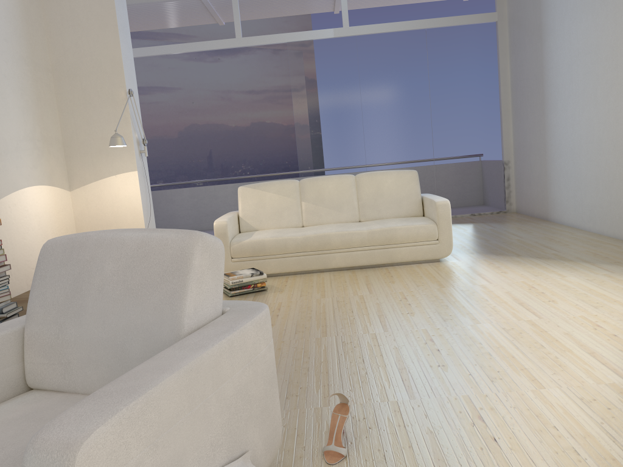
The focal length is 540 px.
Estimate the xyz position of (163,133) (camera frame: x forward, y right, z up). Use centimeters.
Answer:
(1223, -336, 227)

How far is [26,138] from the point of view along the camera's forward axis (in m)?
4.73

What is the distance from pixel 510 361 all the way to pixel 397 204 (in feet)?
9.86

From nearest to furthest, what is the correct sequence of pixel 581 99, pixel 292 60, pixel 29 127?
pixel 29 127 < pixel 581 99 < pixel 292 60

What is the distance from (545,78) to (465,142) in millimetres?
1566

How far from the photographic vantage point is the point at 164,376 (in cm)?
119

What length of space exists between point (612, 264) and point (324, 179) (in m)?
2.69

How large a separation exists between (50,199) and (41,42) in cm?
151

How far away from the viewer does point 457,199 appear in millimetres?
8003

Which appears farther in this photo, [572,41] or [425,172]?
[425,172]

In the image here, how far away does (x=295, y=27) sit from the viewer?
14.9 m

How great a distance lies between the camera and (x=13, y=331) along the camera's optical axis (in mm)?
1719

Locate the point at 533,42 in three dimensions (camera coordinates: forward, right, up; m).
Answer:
(6.79, 2.80, 2.41)

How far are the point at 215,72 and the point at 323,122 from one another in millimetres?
6103

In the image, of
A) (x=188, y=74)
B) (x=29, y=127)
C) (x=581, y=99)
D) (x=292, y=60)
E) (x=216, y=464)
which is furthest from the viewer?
(x=188, y=74)

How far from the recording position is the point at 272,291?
4.40 metres

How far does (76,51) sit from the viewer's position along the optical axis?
528 cm

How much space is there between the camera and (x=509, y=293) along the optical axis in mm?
3697

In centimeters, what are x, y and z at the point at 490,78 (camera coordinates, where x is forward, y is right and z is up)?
(777, 258, 224)

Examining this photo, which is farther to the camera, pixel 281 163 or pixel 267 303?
pixel 281 163

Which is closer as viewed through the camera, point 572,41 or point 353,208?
point 353,208

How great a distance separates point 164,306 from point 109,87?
4407mm

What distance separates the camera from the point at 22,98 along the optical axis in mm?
4719
